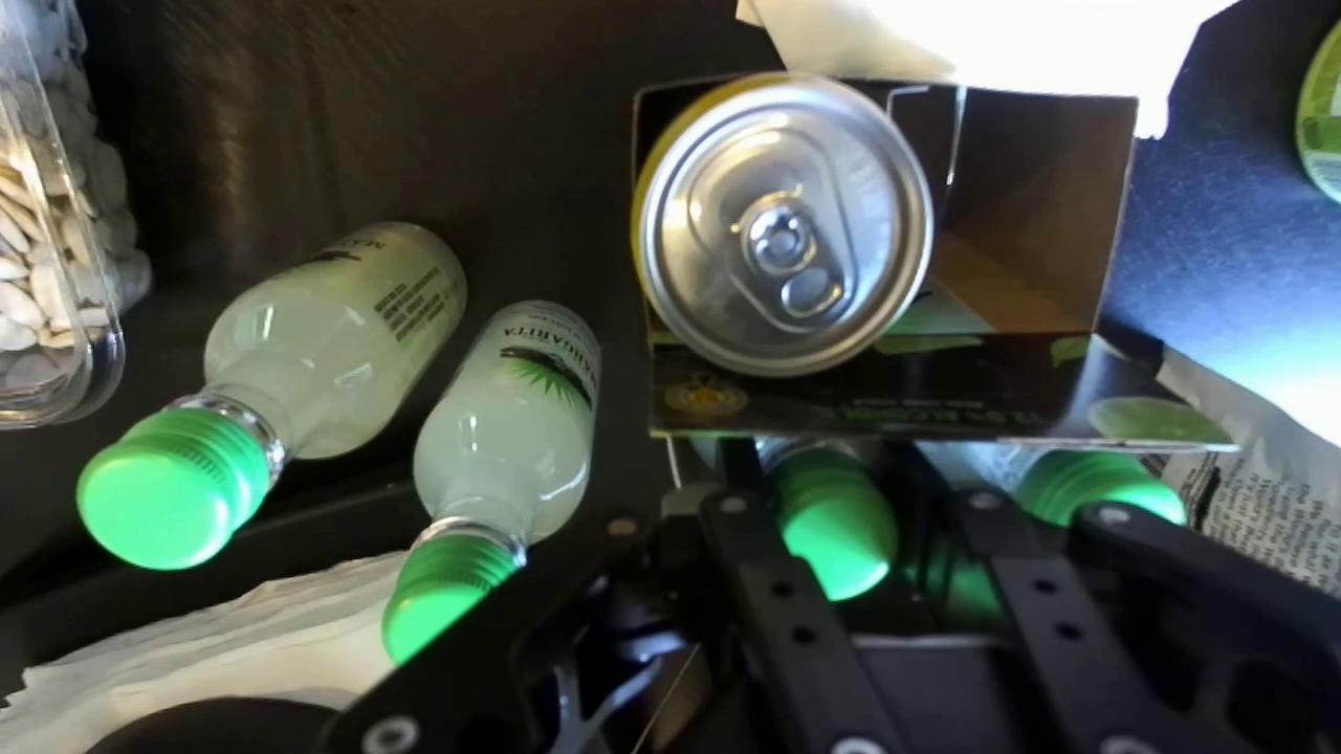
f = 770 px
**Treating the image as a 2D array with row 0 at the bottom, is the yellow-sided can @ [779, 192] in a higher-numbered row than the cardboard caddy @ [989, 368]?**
Yes

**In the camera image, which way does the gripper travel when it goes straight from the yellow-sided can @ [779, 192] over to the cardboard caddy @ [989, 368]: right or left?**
Right

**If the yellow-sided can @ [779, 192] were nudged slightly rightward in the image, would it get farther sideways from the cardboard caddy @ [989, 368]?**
No

